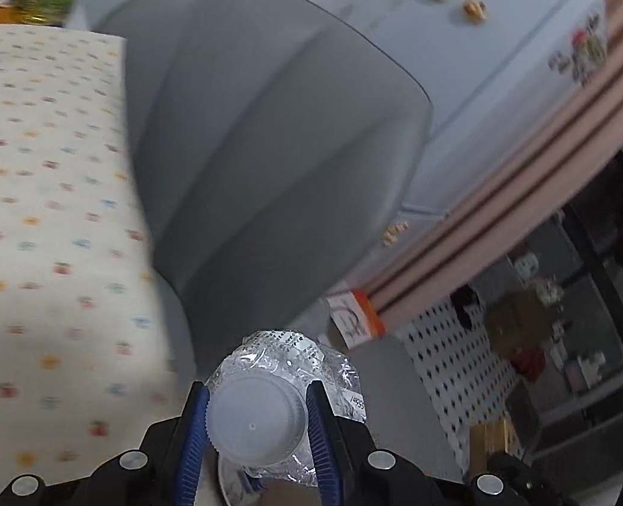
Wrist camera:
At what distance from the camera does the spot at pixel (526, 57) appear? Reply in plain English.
The camera is 65.5 cm from the spot at pixel (526, 57).
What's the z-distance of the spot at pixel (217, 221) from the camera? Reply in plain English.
The depth is 49.6 cm.
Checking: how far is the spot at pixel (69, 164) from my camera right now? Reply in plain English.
I'd say 20.7 cm.
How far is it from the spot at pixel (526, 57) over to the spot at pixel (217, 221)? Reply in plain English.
I'd say 77.8 cm.
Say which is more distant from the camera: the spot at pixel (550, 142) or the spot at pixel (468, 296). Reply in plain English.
the spot at pixel (468, 296)
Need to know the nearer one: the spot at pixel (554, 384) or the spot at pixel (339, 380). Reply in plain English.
The spot at pixel (339, 380).
